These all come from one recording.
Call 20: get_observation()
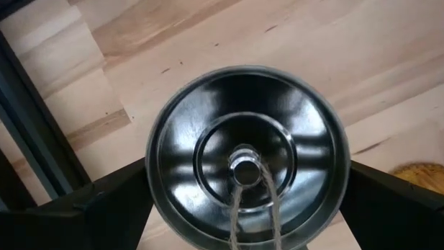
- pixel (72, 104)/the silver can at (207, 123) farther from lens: Pixel (72, 104).
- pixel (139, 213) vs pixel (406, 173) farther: Pixel (406, 173).
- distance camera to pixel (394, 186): 2.7 inches.
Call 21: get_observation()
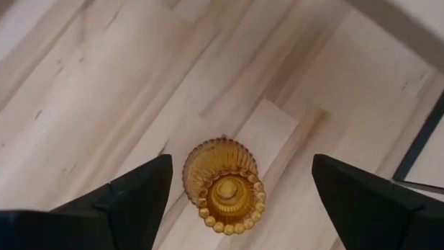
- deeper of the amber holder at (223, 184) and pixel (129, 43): Pixel (129, 43).
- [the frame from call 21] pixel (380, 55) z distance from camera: 9.3 inches.
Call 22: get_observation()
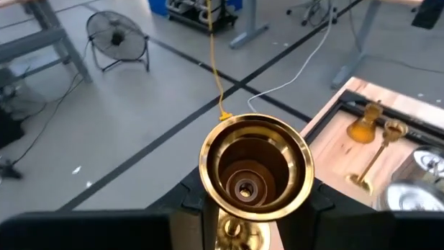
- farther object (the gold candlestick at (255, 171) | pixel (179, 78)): Pixel (179, 78).
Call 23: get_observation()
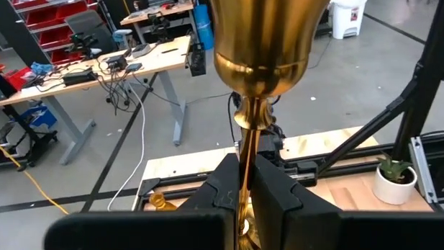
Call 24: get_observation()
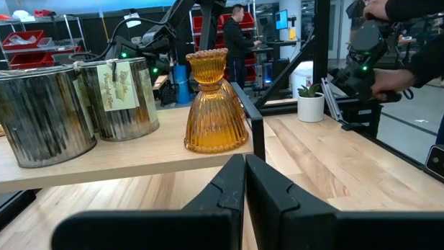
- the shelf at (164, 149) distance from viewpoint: 9.4 inches.
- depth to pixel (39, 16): 119.7 inches.
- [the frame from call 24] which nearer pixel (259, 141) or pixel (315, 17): Pixel (259, 141).
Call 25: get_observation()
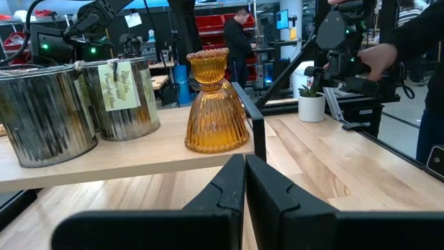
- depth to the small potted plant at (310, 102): 26.4 inches.
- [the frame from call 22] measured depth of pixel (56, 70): 97.5 inches.
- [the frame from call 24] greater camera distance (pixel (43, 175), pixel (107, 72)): Pixel (107, 72).
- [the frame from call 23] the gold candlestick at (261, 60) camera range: 2.7 inches.
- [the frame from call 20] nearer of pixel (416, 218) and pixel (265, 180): Pixel (416, 218).
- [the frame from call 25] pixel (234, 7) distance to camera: 124.8 inches.
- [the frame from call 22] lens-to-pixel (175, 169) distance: 62.2 inches.
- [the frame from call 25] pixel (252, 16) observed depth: 127.0 inches.
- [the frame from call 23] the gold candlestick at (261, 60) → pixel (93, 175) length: 95.7 inches.
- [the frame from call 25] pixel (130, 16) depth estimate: 123.3 inches.
